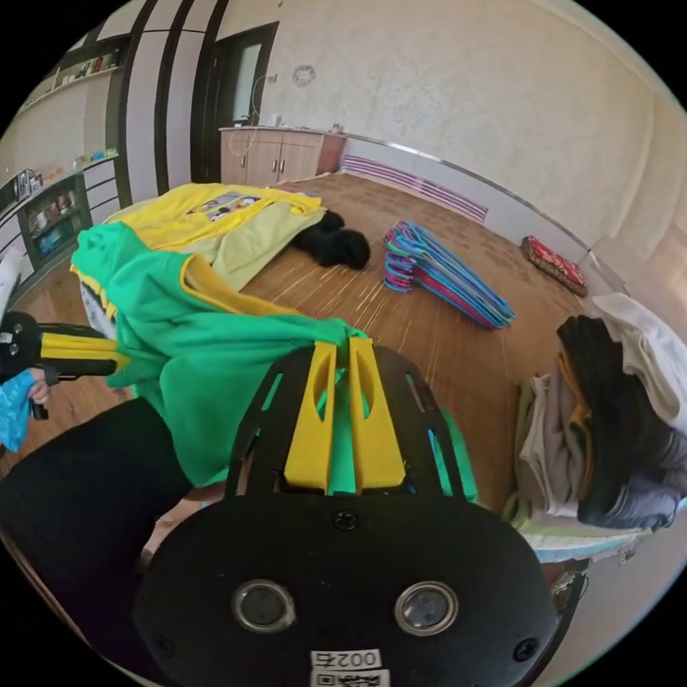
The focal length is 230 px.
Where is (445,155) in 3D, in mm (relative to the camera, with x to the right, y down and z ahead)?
(799, -1477, 1332)

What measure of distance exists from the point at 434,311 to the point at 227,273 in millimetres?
455

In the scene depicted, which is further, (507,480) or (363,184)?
(363,184)

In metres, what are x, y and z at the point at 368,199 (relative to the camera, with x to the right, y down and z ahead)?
(0.141, -0.812, 1.145)

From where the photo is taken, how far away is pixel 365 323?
1.397 feet

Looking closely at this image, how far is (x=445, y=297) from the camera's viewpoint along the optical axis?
0.549 metres

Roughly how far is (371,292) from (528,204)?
1870 mm

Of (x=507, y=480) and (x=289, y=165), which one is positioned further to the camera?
(x=289, y=165)

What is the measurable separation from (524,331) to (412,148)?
5.710 ft

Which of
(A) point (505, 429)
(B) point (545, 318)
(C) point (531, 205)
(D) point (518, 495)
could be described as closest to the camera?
(D) point (518, 495)

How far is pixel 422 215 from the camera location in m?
1.174

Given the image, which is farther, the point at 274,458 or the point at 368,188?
the point at 368,188

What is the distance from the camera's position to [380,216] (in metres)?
0.944

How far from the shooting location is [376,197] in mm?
1240

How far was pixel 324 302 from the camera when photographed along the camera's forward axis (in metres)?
0.443

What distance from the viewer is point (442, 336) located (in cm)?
45.9

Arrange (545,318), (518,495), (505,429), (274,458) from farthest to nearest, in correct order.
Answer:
1. (545,318)
2. (505,429)
3. (518,495)
4. (274,458)

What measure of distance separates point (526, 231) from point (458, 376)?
6.224 ft

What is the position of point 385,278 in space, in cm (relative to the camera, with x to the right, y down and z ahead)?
(10.4, -15.8, 54.3)

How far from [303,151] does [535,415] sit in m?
2.052

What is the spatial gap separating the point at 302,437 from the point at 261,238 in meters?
0.507

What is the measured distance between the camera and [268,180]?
1669mm

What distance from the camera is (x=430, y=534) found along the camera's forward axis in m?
0.040
